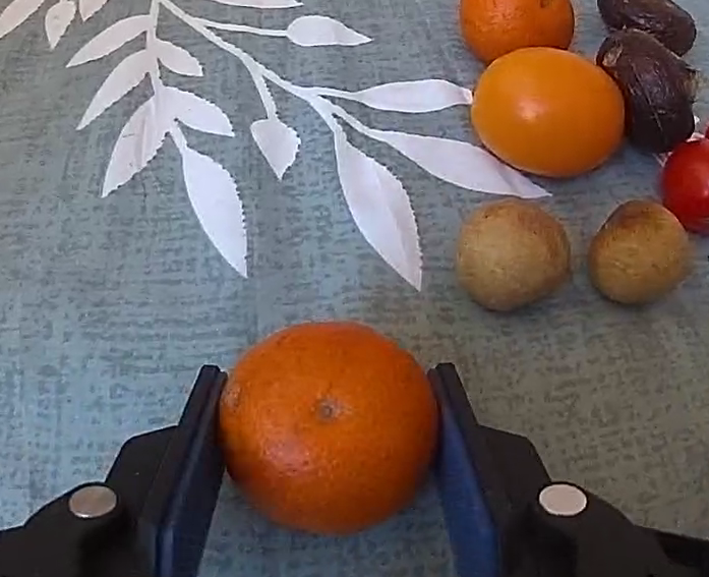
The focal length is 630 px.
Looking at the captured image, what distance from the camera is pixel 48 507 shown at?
0.244ft

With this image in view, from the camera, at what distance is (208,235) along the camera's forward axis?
0.511ft

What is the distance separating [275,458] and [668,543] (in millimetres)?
62

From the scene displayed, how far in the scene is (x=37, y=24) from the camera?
0.201 m

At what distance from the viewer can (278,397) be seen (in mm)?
100

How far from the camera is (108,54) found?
194 millimetres

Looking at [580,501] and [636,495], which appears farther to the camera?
[636,495]

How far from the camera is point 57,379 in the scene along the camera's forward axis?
0.130m

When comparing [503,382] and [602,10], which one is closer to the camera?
[503,382]

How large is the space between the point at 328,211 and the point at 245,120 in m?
0.042

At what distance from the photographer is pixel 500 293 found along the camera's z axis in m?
0.139

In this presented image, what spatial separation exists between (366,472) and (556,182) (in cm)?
11.2

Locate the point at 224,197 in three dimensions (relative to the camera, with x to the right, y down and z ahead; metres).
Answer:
(-0.034, -0.024, 0.162)

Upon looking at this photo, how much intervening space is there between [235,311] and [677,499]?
11.1 cm

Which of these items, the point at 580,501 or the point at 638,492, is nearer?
the point at 580,501

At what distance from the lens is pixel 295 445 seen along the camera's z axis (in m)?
0.097

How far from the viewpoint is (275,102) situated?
0.607 feet

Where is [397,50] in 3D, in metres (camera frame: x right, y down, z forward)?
(0.015, -0.080, 0.202)

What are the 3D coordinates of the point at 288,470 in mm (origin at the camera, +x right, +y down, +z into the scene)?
(-10, 29, 97)

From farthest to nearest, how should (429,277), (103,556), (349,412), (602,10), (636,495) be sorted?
(602,10), (429,277), (636,495), (349,412), (103,556)

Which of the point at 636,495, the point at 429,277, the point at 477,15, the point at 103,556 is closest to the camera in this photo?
the point at 103,556

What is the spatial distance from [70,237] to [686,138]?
176 mm

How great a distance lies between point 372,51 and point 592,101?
0.264 feet
